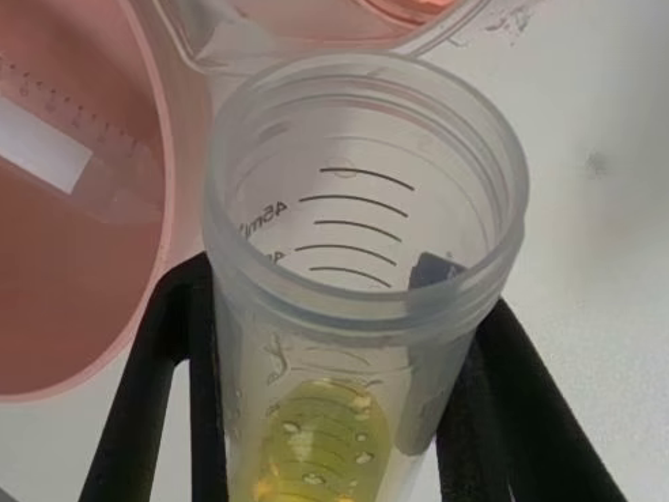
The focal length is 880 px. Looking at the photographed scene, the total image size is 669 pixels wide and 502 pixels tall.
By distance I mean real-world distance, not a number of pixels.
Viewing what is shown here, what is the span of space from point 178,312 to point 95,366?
0.424ft

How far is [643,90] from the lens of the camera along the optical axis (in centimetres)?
24.3

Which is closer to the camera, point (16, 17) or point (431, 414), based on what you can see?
point (431, 414)

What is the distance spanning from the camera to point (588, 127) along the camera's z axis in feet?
0.819

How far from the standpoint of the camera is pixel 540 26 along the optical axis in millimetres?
247

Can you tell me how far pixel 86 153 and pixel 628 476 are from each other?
191 mm

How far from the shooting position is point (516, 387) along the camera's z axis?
0.333ft

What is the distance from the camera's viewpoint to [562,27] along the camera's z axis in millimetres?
245

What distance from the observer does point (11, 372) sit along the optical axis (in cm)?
25.6

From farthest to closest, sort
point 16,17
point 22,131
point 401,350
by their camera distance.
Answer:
1. point 16,17
2. point 22,131
3. point 401,350

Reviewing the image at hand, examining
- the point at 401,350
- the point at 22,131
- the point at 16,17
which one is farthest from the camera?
the point at 16,17

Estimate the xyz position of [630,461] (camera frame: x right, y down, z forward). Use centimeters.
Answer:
(8.9, 6.4, 27.1)

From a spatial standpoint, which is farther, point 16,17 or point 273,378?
point 16,17

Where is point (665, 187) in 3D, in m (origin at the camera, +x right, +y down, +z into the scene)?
(0.088, -0.017, 0.247)

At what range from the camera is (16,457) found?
360 mm

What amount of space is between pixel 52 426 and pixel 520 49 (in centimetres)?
23.1

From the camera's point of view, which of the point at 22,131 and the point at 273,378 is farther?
the point at 22,131

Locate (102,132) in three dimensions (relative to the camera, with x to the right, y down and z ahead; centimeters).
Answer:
(-7.2, -3.6, 26.7)

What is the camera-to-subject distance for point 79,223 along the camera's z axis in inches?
11.88

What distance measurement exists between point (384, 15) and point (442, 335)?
0.179 meters

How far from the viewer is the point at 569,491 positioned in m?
0.088

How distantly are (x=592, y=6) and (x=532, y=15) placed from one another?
1.5 cm

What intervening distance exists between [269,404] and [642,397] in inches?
7.49
